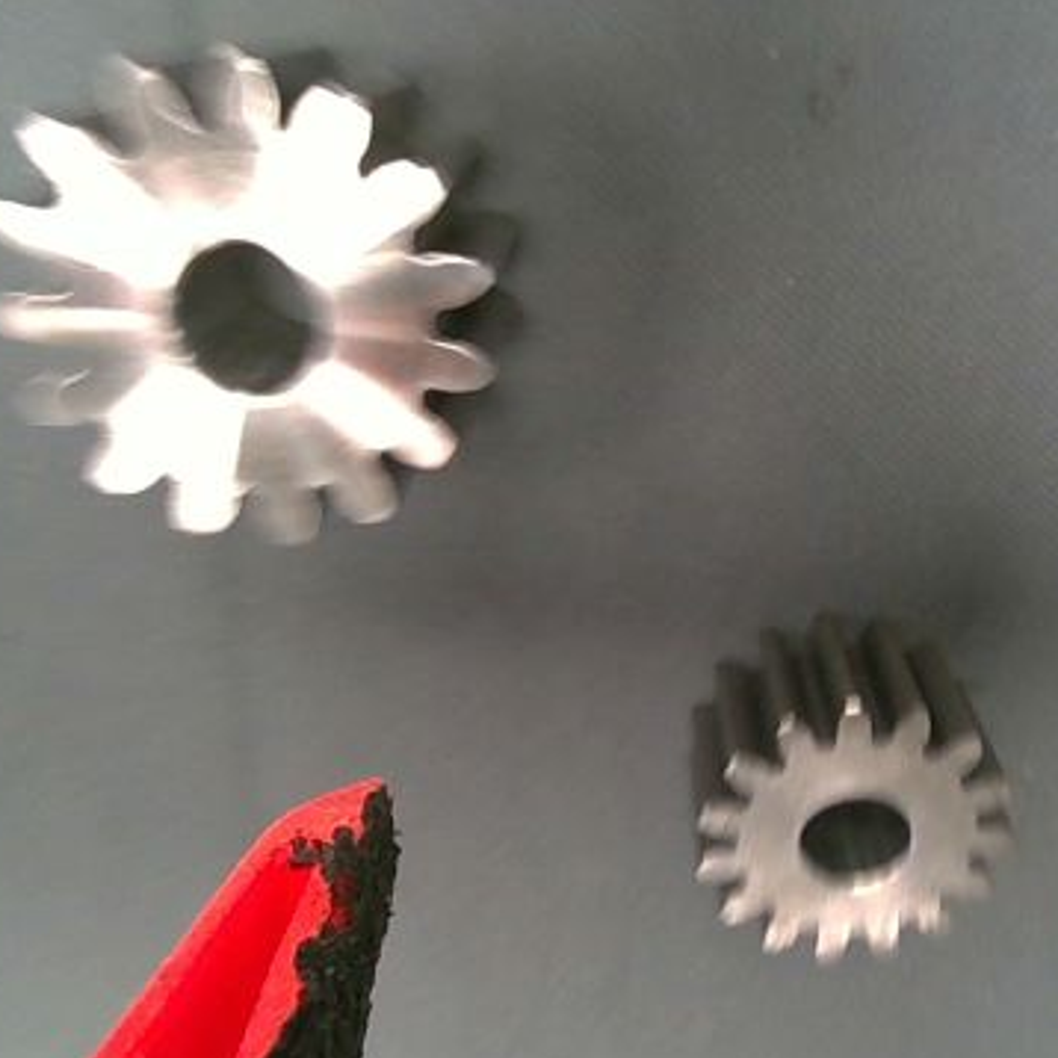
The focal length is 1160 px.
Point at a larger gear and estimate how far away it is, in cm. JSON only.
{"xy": [249, 291], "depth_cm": 12.0}
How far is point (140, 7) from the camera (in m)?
0.130
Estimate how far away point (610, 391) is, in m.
0.153
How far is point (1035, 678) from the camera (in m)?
0.174
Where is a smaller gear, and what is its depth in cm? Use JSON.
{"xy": [855, 793], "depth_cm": 15.5}
